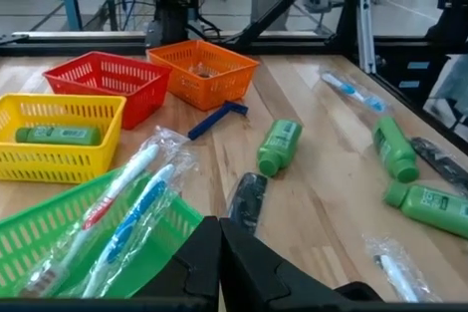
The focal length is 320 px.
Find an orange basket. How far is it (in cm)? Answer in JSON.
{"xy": [193, 56], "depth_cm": 57.9}
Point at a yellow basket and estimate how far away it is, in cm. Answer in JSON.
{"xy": [12, 160], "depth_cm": 32.7}
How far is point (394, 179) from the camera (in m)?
0.36
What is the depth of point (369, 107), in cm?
49.1
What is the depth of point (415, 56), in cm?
69.8
